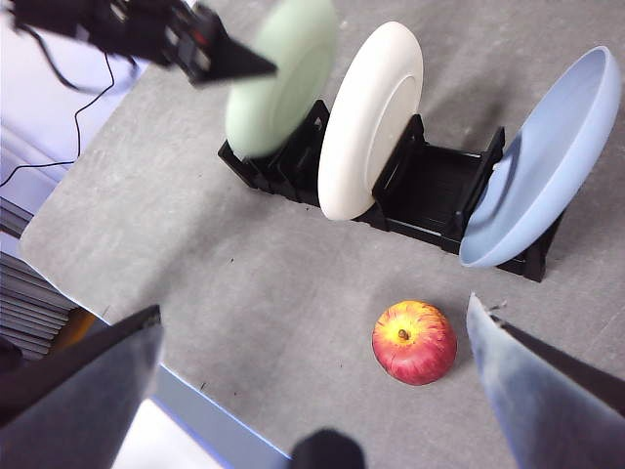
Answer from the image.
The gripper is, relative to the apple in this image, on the left.
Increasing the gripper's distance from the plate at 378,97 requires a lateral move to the left.
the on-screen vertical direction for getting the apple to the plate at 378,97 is up
